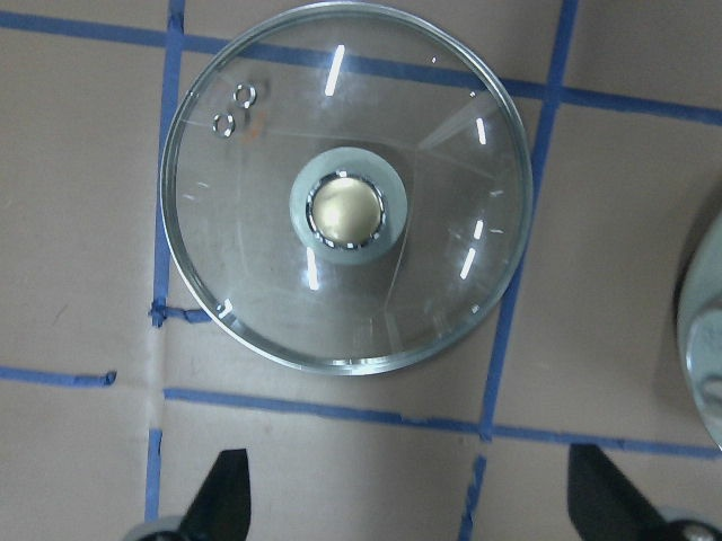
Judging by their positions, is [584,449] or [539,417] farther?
[539,417]

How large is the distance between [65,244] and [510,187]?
0.299 m

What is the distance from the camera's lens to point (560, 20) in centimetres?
32.2

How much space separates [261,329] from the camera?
36.4 centimetres

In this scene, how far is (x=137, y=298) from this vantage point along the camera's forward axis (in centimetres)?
35.9

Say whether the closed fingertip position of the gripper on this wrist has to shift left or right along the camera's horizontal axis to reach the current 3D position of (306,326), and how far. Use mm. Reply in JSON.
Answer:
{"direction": "left", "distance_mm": 53}

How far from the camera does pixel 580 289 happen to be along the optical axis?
0.359m

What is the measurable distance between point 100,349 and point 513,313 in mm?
290

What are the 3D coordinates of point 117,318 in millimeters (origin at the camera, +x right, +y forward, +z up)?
(-172, 362, -34)

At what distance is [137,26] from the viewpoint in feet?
1.057

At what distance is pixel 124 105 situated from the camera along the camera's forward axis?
332 millimetres

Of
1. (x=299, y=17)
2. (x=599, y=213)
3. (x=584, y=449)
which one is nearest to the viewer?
(x=584, y=449)

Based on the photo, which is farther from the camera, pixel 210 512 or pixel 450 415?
pixel 450 415

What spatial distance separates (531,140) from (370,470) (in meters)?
0.260

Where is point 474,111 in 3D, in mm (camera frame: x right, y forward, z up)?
(69, 334, 102)

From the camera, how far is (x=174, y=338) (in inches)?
14.38

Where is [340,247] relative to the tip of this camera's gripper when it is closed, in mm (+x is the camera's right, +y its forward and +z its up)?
(-26, 133, 71)

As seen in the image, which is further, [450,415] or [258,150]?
[450,415]

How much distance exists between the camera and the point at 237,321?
1.190 ft

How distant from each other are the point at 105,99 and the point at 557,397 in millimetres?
367

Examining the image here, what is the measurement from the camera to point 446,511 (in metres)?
0.395

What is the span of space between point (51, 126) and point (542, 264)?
33.5 cm

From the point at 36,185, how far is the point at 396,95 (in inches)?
9.56

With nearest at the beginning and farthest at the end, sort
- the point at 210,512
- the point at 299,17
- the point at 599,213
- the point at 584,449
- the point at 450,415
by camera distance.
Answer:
the point at 210,512
the point at 584,449
the point at 299,17
the point at 599,213
the point at 450,415

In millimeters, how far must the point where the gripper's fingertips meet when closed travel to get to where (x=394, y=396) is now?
217

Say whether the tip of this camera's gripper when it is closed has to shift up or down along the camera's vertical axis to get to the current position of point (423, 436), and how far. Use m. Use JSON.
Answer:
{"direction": "down", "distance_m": 0.064}

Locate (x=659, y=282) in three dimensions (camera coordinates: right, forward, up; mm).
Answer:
(201, 358, -9)
